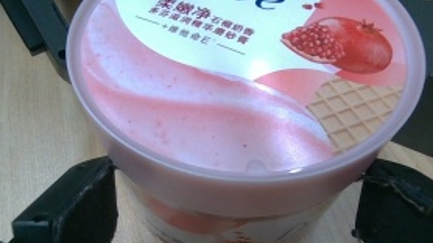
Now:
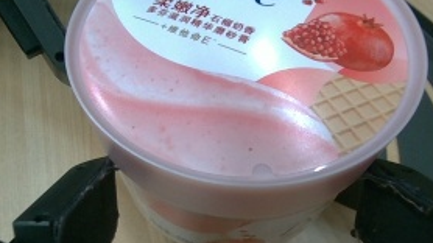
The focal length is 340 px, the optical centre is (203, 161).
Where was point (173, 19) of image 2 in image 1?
moved
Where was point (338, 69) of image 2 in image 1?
moved
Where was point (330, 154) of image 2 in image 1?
moved
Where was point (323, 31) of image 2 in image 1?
moved
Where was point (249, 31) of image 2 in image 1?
moved
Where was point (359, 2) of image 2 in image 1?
moved
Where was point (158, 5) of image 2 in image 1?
moved
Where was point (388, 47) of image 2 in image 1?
moved
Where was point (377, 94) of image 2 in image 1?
moved
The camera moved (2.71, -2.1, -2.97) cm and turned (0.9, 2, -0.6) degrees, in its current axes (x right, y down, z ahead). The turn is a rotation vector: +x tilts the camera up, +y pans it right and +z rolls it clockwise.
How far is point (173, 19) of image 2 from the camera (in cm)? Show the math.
Same point in image 1: it moved, so can't triangulate
Estimated depth ≈ 8.1 cm
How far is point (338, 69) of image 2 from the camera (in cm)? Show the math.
Same point in image 1: it moved, so can't triangulate
Estimated depth ≈ 7.4 cm
